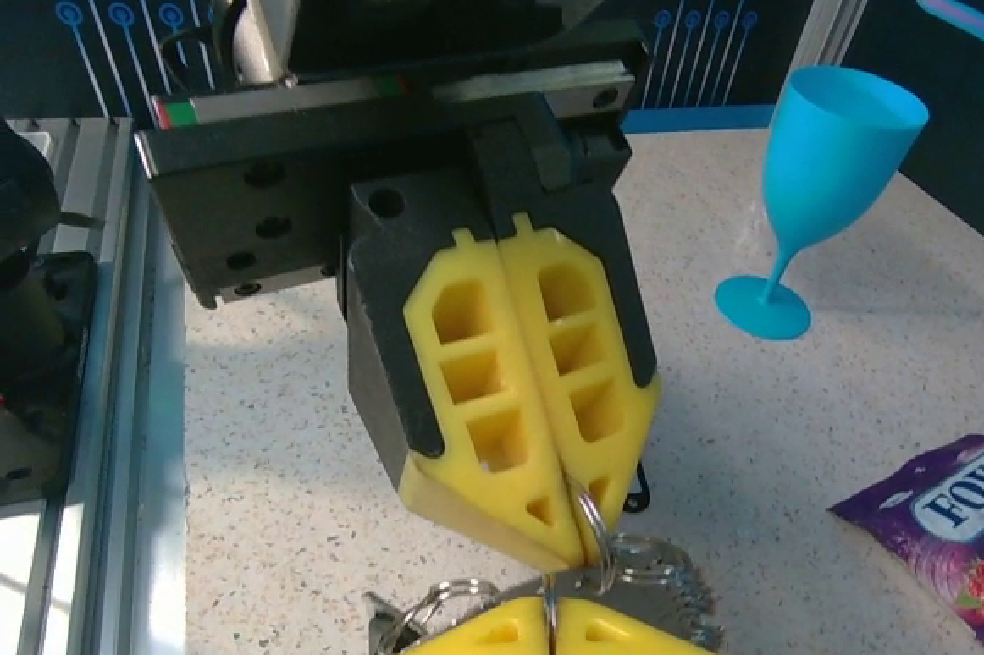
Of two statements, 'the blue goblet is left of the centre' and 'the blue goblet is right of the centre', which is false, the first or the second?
the first
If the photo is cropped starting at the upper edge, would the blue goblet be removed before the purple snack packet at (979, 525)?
yes
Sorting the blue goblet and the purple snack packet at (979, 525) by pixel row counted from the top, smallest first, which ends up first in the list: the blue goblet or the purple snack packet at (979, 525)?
the blue goblet
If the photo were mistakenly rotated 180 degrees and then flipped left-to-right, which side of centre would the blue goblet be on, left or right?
right
